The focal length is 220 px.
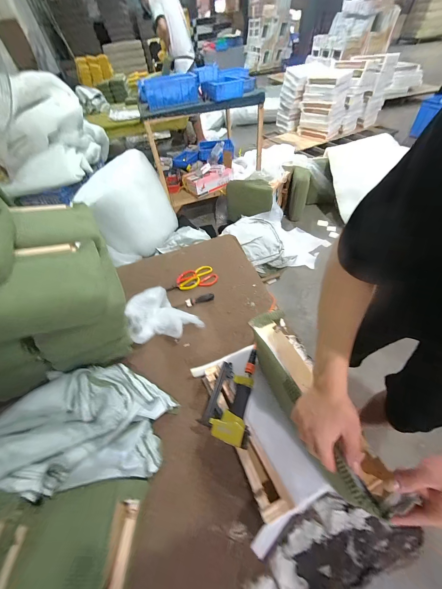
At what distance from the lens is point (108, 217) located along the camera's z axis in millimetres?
1587

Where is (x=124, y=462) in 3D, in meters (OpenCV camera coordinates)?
(-0.267, 0.467, 0.609)

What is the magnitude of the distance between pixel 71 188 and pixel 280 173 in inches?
63.59

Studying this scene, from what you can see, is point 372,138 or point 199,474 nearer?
point 199,474

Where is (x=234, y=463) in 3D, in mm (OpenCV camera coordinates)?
(37, 463, 602)

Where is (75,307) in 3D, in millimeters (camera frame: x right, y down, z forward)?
(-384, 35, 579)

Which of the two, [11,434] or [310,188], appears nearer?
[11,434]

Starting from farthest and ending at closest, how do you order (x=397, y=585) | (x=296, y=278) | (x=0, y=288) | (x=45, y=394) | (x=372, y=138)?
(x=372, y=138)
(x=296, y=278)
(x=397, y=585)
(x=45, y=394)
(x=0, y=288)

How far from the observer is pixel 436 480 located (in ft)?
0.954

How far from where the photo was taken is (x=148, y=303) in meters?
0.864

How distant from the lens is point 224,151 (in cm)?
196.3

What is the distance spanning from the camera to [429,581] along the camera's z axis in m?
0.728

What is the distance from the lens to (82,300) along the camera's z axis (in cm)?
58.2

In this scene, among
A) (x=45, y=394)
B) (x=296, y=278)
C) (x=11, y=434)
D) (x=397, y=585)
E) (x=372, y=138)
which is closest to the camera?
(x=11, y=434)

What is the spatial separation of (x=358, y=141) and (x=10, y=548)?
2.625 m

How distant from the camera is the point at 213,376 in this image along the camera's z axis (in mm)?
694

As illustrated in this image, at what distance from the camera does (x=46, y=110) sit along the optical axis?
1.577 meters

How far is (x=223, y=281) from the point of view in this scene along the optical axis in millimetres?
1024

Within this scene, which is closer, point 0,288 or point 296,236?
point 0,288

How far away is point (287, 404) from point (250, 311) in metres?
0.377

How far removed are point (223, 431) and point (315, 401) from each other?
0.985 ft

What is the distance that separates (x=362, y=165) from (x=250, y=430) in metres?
2.011

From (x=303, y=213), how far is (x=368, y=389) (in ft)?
4.609
